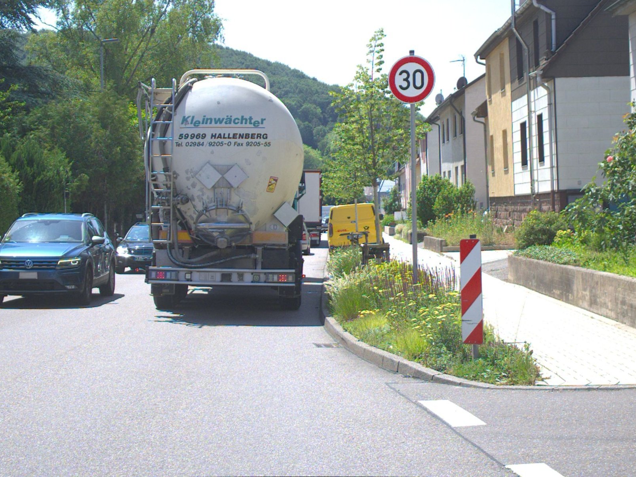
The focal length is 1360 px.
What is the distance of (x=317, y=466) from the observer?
8345mm

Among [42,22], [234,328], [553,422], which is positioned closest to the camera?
[553,422]

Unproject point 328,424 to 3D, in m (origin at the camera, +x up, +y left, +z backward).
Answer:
(-1.36, -0.07, -10.06)

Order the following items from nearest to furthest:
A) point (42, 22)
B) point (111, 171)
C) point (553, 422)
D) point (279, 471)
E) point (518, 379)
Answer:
point (279, 471) → point (553, 422) → point (518, 379) → point (111, 171) → point (42, 22)

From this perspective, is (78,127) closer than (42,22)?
Yes

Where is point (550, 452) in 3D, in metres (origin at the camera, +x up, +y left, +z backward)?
(-1.36, -1.49, -8.75)

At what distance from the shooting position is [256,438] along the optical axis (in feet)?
31.1

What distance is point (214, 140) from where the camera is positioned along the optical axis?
67.5 ft

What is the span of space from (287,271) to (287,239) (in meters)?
0.66

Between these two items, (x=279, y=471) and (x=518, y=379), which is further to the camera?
(x=518, y=379)

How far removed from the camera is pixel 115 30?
62.8 metres

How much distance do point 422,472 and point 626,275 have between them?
1099 centimetres

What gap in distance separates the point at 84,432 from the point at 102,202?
41.7 meters

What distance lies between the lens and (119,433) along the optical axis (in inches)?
382

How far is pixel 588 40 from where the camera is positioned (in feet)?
124

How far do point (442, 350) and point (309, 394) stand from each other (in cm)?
209

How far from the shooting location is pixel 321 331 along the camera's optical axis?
19169mm

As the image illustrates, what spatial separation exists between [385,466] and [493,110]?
46972mm

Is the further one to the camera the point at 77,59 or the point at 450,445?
the point at 77,59

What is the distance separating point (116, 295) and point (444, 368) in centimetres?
1496

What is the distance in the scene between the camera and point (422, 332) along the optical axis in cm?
1408

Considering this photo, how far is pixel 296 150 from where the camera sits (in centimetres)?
2083

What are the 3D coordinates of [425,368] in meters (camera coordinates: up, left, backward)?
(-1.24, -1.03, -13.07)
